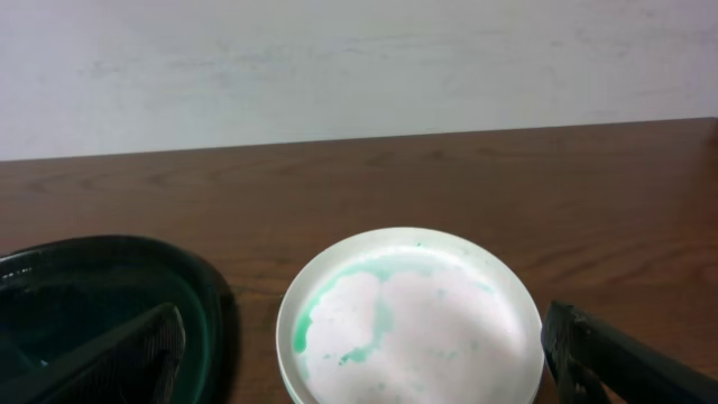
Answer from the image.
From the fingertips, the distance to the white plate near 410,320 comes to 203 millimeters.
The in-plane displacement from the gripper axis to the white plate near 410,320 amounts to 41 millimeters to the right and 132 millimeters down.
